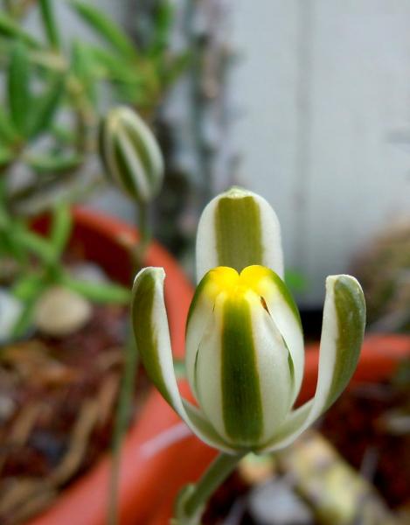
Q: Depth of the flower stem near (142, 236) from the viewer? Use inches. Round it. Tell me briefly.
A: In this image, the depth of the flower stem near (142, 236) is roughly 8 inches.
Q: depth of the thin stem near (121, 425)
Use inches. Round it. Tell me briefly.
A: The thin stem near (121, 425) appears at a camera distance of 7 inches.
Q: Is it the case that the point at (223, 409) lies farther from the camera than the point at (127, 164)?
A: nope
